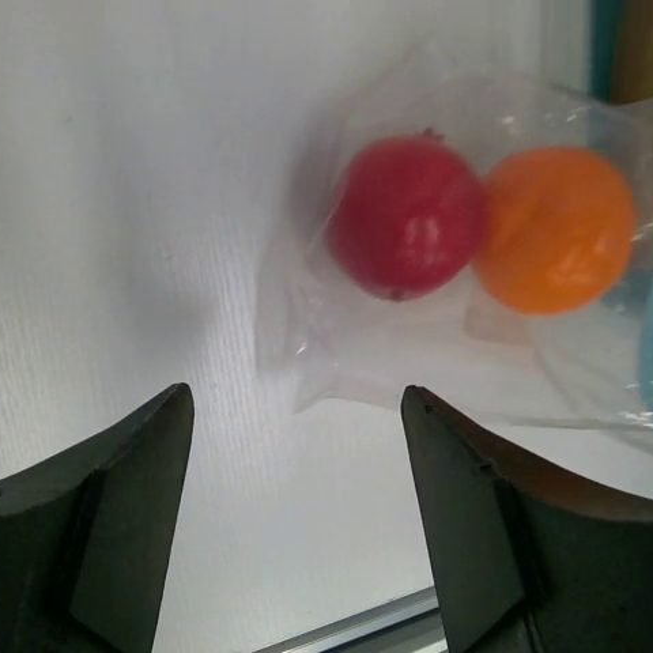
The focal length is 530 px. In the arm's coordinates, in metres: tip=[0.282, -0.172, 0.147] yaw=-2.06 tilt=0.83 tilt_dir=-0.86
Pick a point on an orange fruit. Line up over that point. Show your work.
Orange fruit: at (555, 250)
Spot straight below the gripper: (206, 339)
Gap right in the image ≈ 0.144 m
Gap up in the image ≈ 0.047 m
Image right, in the arm's axes = (cos(yaw), sin(yaw)) = (cos(-2.06), sin(-2.06)) = (-0.470, -0.883)
Image up, in the arm's axes = (-sin(yaw), cos(yaw)) = (0.883, -0.470)
Move = gap right · image right + gap up · image up = 0.144 · (-0.470, -0.883) + 0.047 · (0.883, -0.470) = (-0.026, -0.149) m
Goal = tip + move = (0.282, -0.172) + (-0.026, -0.149) = (0.256, -0.321) m
Distance to move = √((-0.026)² + (-0.149)²) = 0.151 m
Lined up before the move (within 0.02 m)? 0.151 ≥ 0.02, so no
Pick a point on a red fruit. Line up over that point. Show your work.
Red fruit: at (407, 223)
Spot straight below the gripper: (206, 339)
Gap right in the image ≈ 0.073 m
Gap up in the image ≈ 0.057 m
Image right, in the arm's axes = (cos(yaw), sin(yaw)) = (cos(-2.06), sin(-2.06)) = (-0.470, -0.883)
Image up, in the arm's axes = (-sin(yaw), cos(yaw)) = (0.883, -0.470)
Move = gap right · image right + gap up · image up = 0.073 · (-0.470, -0.883) + 0.057 · (0.883, -0.470) = (0.016, -0.091) m
Goal = tip + move = (0.282, -0.172) + (0.016, -0.091) = (0.298, -0.263) m
Distance to move = √(0.016² + (-0.091)²) = 0.092 m
Lined up before the move (within 0.02 m)? 0.092 ≥ 0.02, so no
